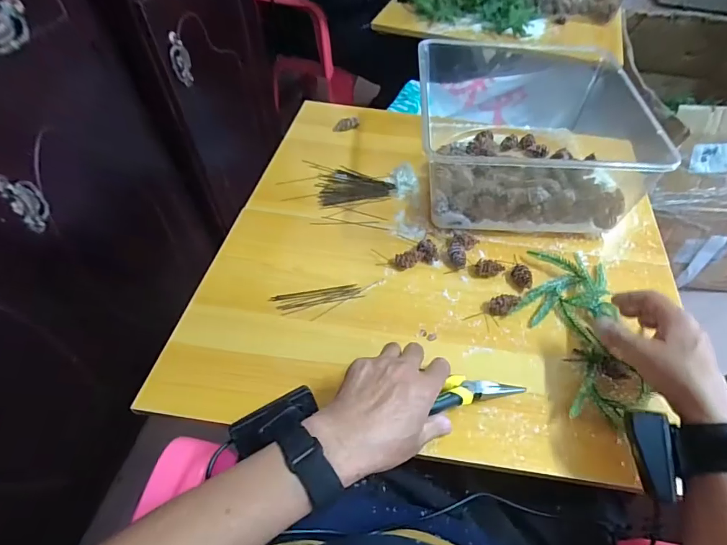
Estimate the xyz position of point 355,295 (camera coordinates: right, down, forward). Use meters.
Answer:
(-0.007, 0.029, 0.530)

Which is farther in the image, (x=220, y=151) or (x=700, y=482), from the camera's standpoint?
(x=220, y=151)

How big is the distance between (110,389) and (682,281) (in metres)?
1.287

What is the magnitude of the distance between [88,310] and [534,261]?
707 millimetres

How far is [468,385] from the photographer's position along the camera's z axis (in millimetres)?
428

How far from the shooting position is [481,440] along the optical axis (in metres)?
0.416

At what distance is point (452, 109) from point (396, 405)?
2.908 ft

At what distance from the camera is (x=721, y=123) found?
0.797 m

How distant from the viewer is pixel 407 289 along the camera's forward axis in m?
0.532

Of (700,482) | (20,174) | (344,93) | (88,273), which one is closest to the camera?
(700,482)

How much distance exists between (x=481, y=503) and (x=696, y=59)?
143.1 centimetres

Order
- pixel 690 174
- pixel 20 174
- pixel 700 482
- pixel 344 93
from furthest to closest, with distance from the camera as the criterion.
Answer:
1. pixel 344 93
2. pixel 690 174
3. pixel 20 174
4. pixel 700 482

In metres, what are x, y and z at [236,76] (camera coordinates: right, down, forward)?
(-0.262, -0.413, 0.942)

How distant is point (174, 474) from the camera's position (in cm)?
41.4

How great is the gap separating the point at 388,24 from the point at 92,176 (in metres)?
0.720

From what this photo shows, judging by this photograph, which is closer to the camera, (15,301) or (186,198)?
(15,301)

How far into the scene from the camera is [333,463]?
0.319 metres

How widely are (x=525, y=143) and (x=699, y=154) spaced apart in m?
0.454

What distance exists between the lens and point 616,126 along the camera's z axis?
927mm

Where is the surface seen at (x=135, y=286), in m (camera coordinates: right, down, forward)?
(-0.415, 0.026, 0.847)

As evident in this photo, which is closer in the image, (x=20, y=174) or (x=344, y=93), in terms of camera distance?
(x=20, y=174)

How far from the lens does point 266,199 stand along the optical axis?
63.0 centimetres

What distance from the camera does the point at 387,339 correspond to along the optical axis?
490mm
